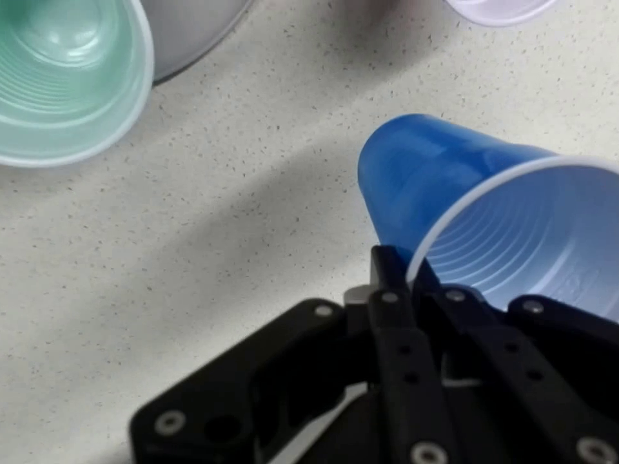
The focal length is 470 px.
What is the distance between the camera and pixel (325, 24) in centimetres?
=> Depth: 31.3 cm.
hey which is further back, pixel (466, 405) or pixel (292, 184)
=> Pixel (292, 184), I'd say.
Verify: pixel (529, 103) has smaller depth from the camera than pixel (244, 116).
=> no
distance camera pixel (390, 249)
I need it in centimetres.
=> About 16.1 cm from the camera.
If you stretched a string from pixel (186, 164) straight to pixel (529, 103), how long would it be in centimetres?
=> Close to 28.5 cm.
